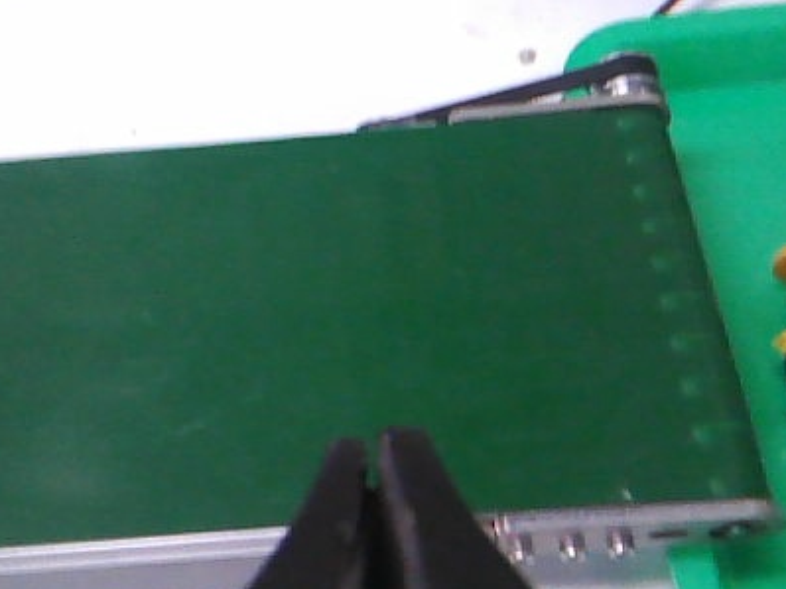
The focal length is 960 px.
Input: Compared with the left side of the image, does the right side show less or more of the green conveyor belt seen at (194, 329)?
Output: less
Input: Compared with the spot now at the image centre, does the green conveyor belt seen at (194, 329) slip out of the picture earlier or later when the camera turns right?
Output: earlier
